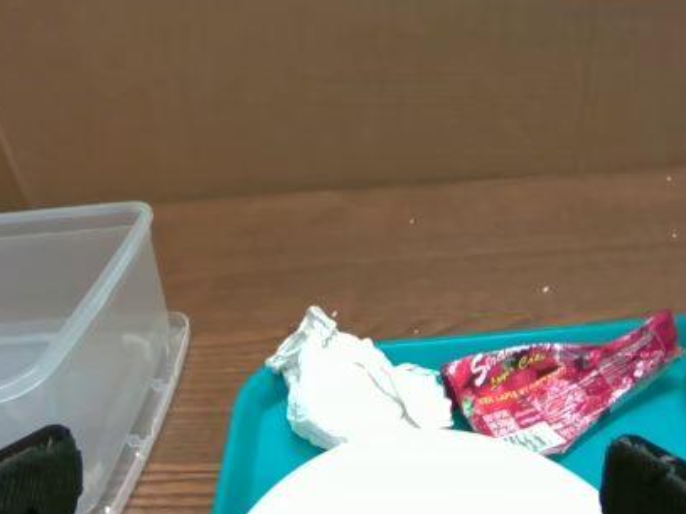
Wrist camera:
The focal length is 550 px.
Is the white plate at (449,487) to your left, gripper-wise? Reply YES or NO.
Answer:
NO.
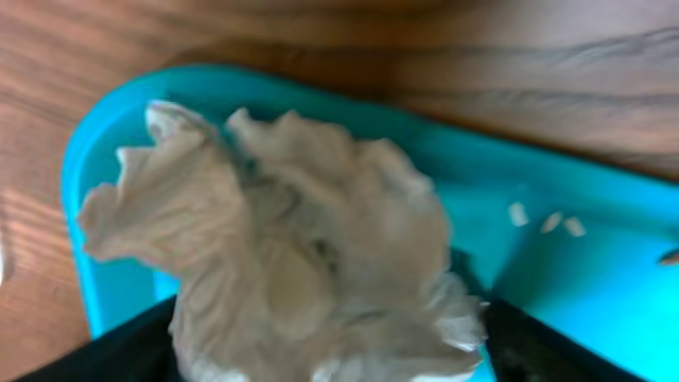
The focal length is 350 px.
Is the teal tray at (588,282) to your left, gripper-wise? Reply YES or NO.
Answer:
NO.
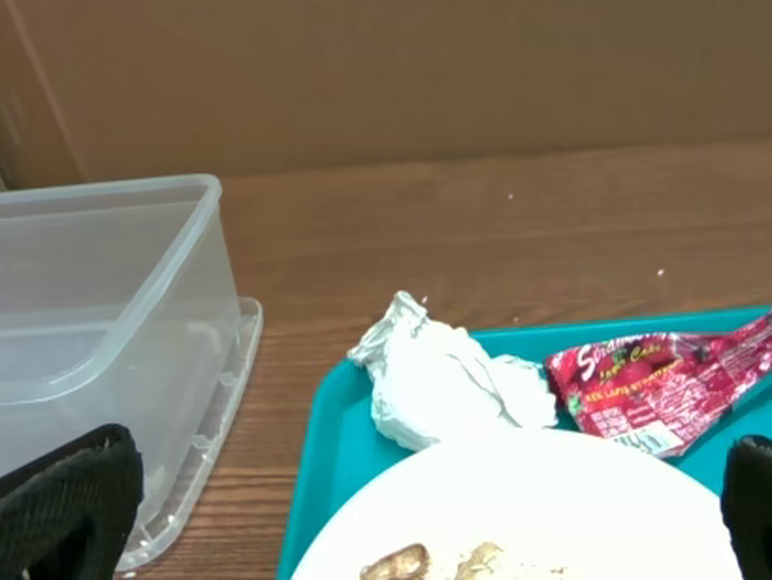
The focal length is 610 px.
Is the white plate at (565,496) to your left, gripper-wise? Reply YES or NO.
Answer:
NO.
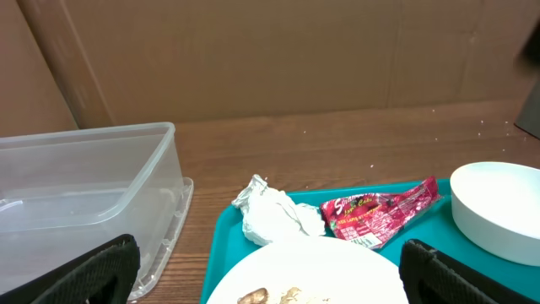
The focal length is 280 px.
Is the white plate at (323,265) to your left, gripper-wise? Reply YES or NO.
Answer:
NO.
